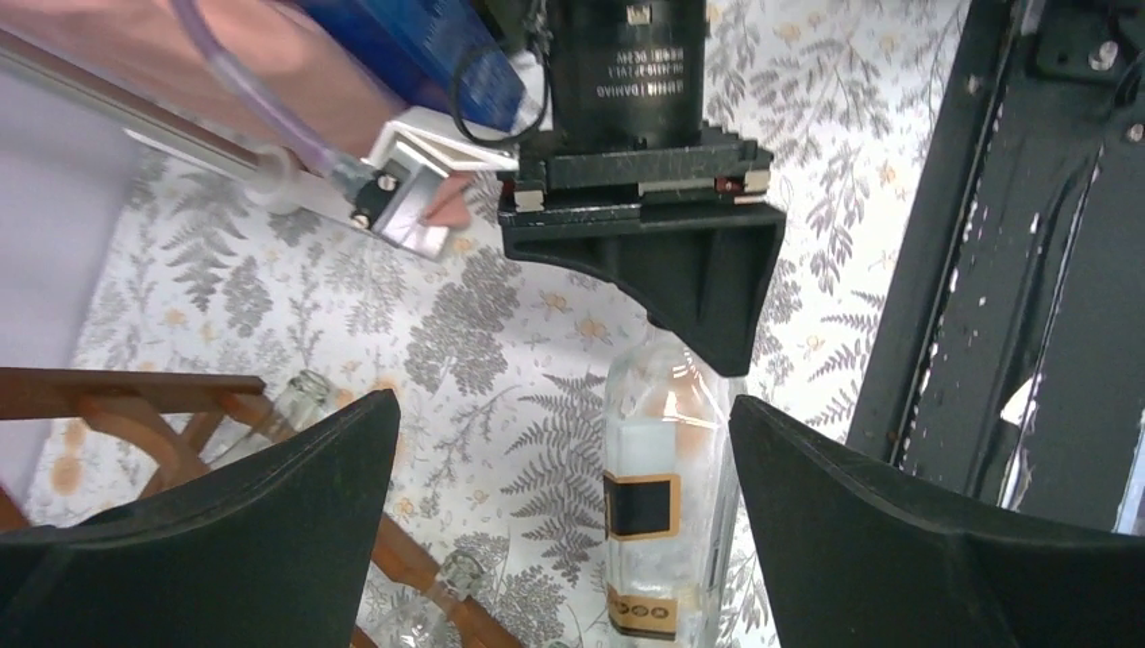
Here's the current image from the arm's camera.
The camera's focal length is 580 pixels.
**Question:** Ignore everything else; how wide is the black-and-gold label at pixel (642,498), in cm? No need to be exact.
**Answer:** I'd put it at 3 cm.

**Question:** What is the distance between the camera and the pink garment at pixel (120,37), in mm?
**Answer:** Looks like 228 mm.

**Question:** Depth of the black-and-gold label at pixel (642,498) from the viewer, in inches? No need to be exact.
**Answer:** Somewhere near 11 in.

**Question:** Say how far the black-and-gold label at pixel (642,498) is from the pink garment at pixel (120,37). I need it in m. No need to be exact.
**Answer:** It's about 0.29 m.

